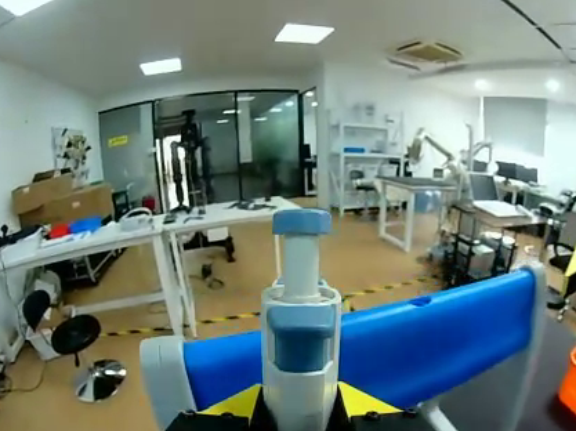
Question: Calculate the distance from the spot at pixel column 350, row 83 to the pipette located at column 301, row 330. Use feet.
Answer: 16.4

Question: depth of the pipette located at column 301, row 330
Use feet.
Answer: 0.3

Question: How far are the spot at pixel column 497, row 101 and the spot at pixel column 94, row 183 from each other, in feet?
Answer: 25.4

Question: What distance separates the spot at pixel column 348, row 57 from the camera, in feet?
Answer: 13.4

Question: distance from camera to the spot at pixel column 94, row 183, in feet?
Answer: 14.5

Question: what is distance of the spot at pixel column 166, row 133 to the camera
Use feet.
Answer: 16.9

